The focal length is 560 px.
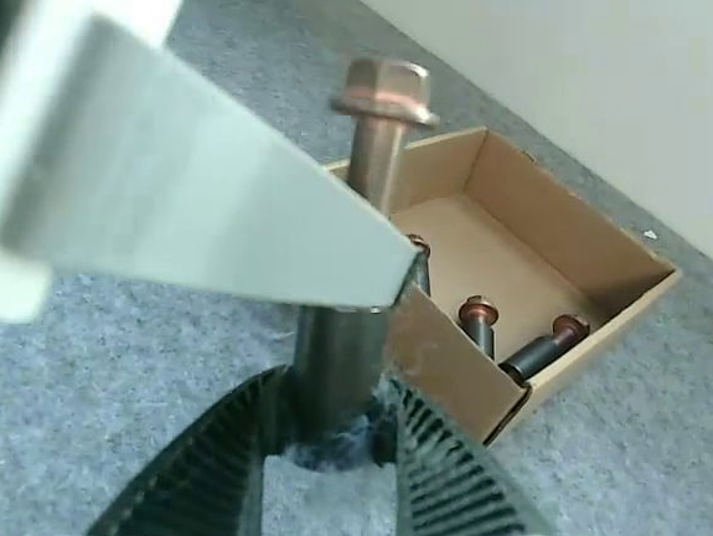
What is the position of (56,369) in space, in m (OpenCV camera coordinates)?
(-0.118, 0.040, 0.222)

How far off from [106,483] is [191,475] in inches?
5.23

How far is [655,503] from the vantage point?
0.249 meters

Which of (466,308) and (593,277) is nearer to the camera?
(466,308)

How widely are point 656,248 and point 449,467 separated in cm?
38.7

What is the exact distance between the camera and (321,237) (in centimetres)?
7.7

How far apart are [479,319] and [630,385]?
9.6cm

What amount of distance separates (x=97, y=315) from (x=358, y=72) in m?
0.194

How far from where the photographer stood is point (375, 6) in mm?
614

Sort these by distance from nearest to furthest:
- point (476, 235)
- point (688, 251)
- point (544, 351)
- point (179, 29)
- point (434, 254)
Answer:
point (544, 351)
point (434, 254)
point (476, 235)
point (688, 251)
point (179, 29)

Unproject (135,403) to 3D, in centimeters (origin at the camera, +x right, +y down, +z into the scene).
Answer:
(-8.6, 5.3, 22.0)

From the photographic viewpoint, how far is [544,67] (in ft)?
1.603

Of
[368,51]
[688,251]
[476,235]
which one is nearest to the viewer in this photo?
[476,235]

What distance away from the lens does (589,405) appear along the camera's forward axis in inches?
11.14

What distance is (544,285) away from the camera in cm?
34.1

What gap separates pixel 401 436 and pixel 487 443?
154 millimetres

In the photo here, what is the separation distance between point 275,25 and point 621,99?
313 millimetres

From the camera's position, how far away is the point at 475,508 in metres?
0.084

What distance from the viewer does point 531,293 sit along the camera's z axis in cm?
33.2

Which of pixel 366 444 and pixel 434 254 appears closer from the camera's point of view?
pixel 366 444

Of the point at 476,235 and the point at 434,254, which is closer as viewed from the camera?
the point at 434,254

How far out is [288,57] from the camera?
1.592 ft

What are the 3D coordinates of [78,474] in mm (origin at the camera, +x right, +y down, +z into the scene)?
(-96, 72, 196)
